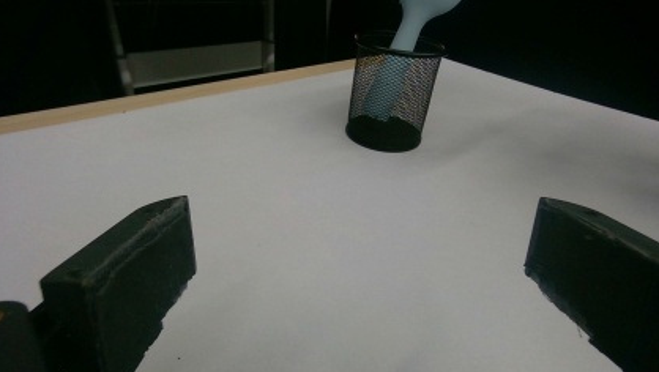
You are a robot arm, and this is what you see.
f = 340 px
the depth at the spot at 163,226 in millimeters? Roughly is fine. Approx. 74 mm
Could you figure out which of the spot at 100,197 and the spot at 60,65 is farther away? The spot at 60,65
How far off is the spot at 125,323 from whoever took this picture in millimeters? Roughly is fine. Approx. 62 mm
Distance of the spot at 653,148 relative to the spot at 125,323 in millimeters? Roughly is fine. Approx. 575 mm
